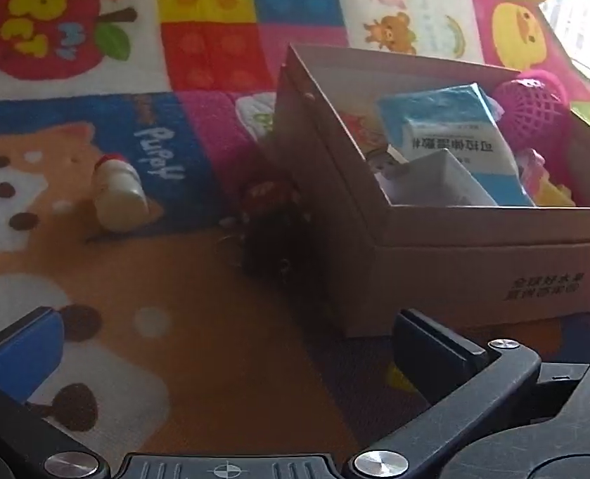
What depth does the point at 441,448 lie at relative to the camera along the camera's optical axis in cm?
6.8

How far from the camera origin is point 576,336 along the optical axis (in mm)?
251

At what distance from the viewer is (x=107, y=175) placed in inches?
10.15

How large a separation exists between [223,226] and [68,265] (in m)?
0.086

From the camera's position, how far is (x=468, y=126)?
10.89 inches

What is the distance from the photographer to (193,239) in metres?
0.268

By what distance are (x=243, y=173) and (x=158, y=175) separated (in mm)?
53

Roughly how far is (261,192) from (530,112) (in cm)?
20.6

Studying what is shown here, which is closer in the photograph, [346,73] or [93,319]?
[93,319]

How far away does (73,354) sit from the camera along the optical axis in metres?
0.196

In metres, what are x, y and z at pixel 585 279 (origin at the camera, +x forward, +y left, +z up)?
(0.242, -0.151, -0.024)

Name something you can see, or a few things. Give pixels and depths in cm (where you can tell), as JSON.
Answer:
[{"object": "small white bottle", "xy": [122, 192], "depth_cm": 25.0}, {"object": "open cardboard box", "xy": [491, 241], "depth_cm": 20.9}, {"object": "blue carton", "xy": [456, 136], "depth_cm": 27.3}, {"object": "patchwork cartoon cloth", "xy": [55, 30], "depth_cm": 41.4}, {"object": "pink mesh ball", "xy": [534, 104]}]

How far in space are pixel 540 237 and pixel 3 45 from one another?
441 mm

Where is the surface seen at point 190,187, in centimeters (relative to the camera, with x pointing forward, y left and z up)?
(30.5, 6.1, 3.0)

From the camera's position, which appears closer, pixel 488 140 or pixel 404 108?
pixel 488 140

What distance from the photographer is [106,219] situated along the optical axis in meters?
0.252

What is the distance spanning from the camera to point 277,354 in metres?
0.218

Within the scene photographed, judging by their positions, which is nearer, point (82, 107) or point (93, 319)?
point (93, 319)
